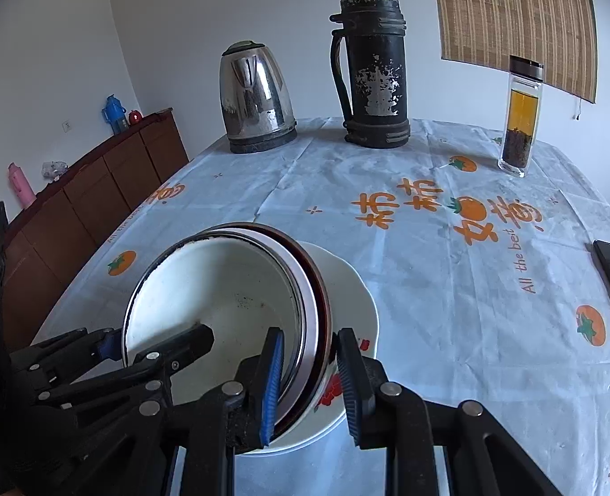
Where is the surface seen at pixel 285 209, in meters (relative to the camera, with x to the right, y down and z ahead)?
(-0.025, -0.049, 0.351)

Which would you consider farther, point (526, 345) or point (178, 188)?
point (178, 188)

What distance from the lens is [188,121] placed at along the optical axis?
1916 millimetres

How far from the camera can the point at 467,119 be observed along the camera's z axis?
1325 millimetres

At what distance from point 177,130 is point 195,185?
1.967m

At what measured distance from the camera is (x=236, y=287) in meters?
0.178

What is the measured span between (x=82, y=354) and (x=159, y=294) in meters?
0.070

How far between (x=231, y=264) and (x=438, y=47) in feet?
5.548

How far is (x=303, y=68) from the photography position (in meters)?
1.440

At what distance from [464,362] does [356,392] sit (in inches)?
5.77

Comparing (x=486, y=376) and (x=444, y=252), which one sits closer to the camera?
(x=486, y=376)

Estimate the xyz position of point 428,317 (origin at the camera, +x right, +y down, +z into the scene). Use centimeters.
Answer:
(10.2, 5.6, 20.5)

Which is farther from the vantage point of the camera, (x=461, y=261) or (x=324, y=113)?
(x=324, y=113)

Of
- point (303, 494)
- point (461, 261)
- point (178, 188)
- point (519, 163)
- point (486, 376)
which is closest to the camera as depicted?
point (303, 494)

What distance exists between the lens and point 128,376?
3.44 inches

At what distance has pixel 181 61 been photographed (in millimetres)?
1547

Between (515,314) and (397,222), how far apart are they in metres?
0.163

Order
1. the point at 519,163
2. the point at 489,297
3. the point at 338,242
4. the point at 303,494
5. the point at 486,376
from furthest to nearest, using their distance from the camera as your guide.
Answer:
the point at 519,163, the point at 338,242, the point at 489,297, the point at 486,376, the point at 303,494

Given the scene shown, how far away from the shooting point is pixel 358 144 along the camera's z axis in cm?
48.4

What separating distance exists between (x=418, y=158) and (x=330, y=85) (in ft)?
4.443

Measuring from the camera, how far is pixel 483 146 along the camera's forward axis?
44.9 cm

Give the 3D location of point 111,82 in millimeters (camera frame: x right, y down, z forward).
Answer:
(-1645, -1446, 1595)

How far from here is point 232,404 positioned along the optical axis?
0.069m
